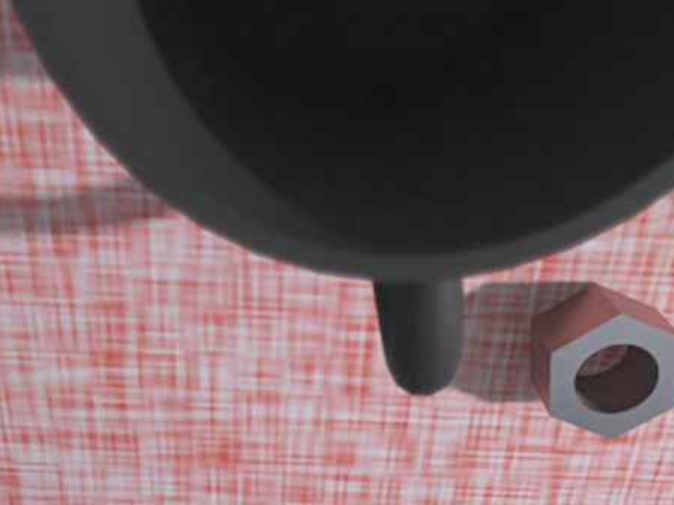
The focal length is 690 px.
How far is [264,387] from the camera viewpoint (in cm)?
19.2

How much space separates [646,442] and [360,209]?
159 mm

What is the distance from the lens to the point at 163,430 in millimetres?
197

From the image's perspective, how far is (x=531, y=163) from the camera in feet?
0.29

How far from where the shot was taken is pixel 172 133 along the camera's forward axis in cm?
7.6

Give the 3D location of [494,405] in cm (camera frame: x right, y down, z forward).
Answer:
(4.4, 4.3, 19.6)

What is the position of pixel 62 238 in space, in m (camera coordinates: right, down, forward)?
(-0.070, -0.004, 0.171)

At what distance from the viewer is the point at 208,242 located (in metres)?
0.17

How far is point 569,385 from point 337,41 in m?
0.10

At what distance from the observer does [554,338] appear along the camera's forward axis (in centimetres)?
17.4

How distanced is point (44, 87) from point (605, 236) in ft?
0.46

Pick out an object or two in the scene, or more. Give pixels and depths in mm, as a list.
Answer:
- nut (619, 385): 186 mm
- mug (408, 114): 128 mm

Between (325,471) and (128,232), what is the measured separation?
0.09 metres

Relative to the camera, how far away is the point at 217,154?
8.1 cm

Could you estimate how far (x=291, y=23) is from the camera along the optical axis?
149mm
